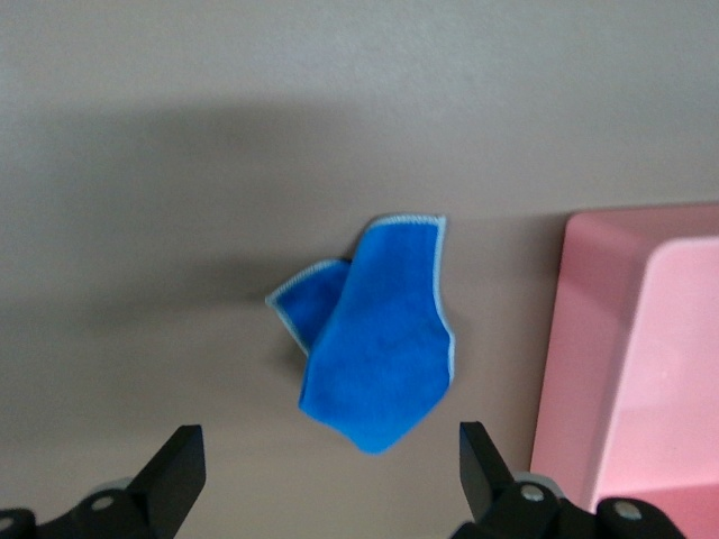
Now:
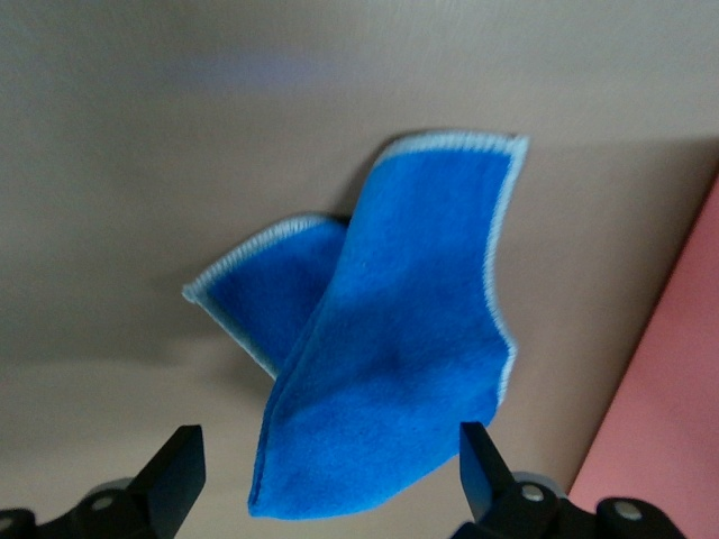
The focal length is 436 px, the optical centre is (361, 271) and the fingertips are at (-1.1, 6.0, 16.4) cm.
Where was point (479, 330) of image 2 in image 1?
[430, 325]
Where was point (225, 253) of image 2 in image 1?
[287, 278]
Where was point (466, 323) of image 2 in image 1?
[424, 322]
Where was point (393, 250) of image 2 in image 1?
[376, 276]
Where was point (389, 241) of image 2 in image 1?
[373, 271]
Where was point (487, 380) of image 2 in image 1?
[437, 355]
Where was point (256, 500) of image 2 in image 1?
[301, 401]
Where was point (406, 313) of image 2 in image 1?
[386, 314]
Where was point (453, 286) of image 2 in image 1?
[415, 300]
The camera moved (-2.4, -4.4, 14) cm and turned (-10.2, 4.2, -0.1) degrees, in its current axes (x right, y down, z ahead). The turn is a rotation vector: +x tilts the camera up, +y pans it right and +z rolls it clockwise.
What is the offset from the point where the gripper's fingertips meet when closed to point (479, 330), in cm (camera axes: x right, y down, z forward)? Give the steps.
In image 1: (430, 325)
Lens distortion: small
Corrected for the turn = (430, 325) rotated by (10.2, -4.2, 0.1) degrees = (397, 247)
Disparity in y = 247 − 330 = -83 px
Pixels from centre = 247 − 271 = -24 px
Depth = (focal length × move down − pixels from centre × move ahead) ÷ disparity = (436 × (-4.4) − (-24) × 14) ÷ (-83) = (-1918.4 − (-336)) ÷ (-83) = -1582.4 ÷ (-83) = 19.1 cm
Right of the camera = (x − centre x) × depth ÷ focal length = (479 − 361) × 19.1 ÷ 436 = 5.2 cm
Down from the camera = (y − centre y) × depth ÷ focal length = (330 − 271) × 19.1 ÷ 436 = 2.6 cm
Offset = (right, down, depth) − fingertips = (5.2, 2.6, 19.1) − (-1.1, 6.0, 16.4) = (6.3, -3.4, 2.7) cm
Would closing now pinch that exact spot? no
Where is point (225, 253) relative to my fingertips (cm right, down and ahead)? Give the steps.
In image 1: (287, 278)
Lens distortion: small
Corrected for the turn = (287, 278) rotated by (10.2, -4.2, 0.1) degrees = (252, 199)
Disparity in y = 199 − 253 = -54 px
Pixels from centre = 199 − 271 = -72 px
Depth = (focal length × move down − pixels from centre × move ahead) ÷ disparity = (436 × (-4.4) − (-72) × 14) ÷ (-54) = (-1918.4 − (-1008)) ÷ (-54) = -910.4 ÷ (-54) = 16.9 cm
Right of the camera = (x − centre x) × depth ÷ focal length = (225 − 361) × 16.9 ÷ 436 = -5.3 cm
Down from the camera = (y − centre y) × depth ÷ focal length = (253 − 271) × 16.9 ÷ 436 = -0.7 cm
Offset = (right, down, depth) − fingertips = (-5.3, -0.7, 16.9) − (-1.1, 6.0, 16.4) = (-4.2, -6.7, 0.5) cm
Would closing now pinch that exact spot? no
